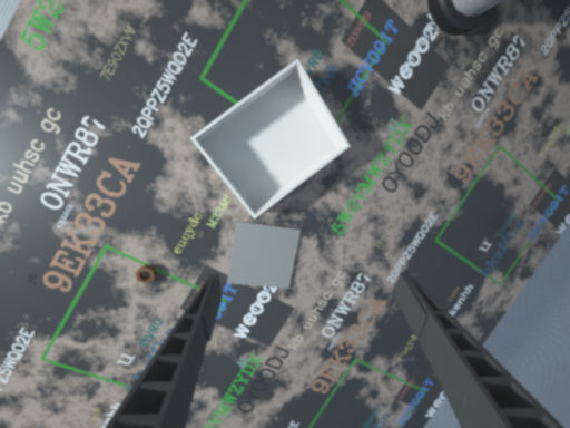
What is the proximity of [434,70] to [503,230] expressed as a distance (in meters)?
0.271

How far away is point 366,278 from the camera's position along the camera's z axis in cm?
37.7

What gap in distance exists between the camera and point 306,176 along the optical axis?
291 millimetres

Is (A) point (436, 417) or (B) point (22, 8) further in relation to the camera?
(A) point (436, 417)

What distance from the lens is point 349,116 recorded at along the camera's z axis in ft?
1.065

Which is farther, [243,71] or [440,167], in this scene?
[440,167]

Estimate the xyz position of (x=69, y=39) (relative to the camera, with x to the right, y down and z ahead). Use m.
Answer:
(-0.216, -0.174, 0.257)

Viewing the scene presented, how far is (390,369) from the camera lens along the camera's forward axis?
419 millimetres

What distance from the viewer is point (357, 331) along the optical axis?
39.3 centimetres

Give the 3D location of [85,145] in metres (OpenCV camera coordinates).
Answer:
(-0.216, -0.074, 0.277)

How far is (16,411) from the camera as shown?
31.9cm

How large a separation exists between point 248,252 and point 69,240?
0.204 metres

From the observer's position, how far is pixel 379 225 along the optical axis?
0.363 meters

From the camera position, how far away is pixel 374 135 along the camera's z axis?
0.336 meters

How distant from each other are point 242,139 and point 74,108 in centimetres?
17.5

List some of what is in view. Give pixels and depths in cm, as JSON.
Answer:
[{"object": "nut", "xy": [143, 278], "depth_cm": 31.1}, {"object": "tile", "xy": [263, 254], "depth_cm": 33.5}, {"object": "tray", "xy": [272, 139], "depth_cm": 31.0}]

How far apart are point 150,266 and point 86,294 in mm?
82

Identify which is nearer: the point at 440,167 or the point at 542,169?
the point at 440,167
